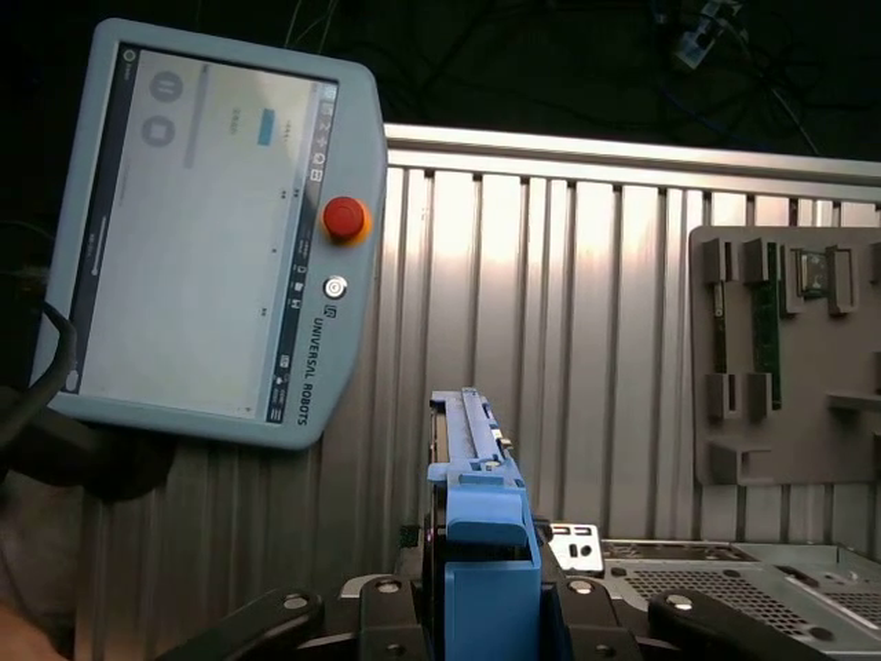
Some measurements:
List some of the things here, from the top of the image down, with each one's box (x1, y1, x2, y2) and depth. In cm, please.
1. gray plastic holder: [690, 227, 881, 485]; 45.5 cm
2. small green circuit board: [752, 242, 782, 410]; 44.1 cm
3. small green circuit board: [797, 251, 829, 300]; 45.0 cm

